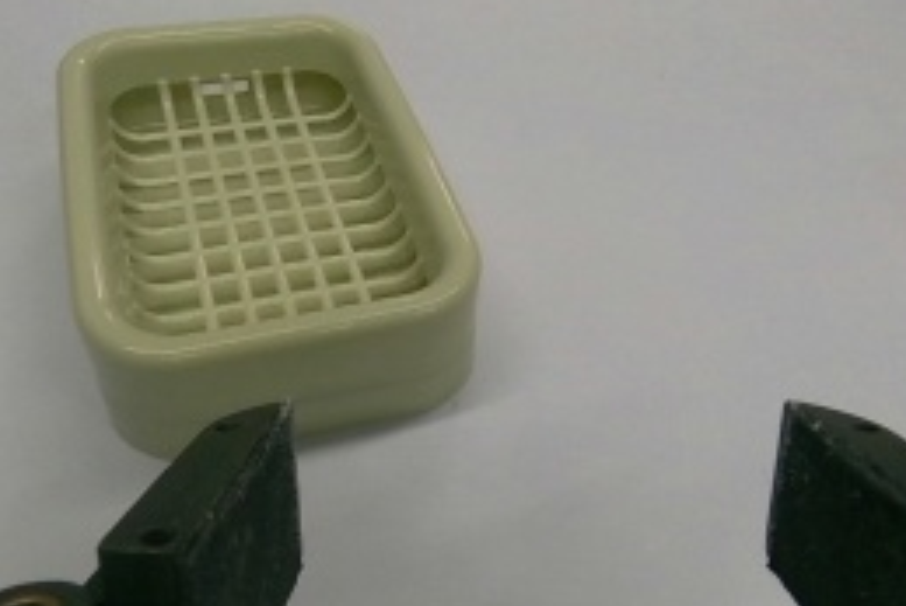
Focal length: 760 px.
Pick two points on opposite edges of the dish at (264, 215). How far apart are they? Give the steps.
Real size ≈ 8.4 cm
Edges: (70, 256), (449, 191)
Size in the image = √((449 − 70)² + (256 − 191)²) = 385 px
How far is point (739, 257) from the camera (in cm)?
22.4
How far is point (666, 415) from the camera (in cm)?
18.7
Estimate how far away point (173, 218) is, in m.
0.19
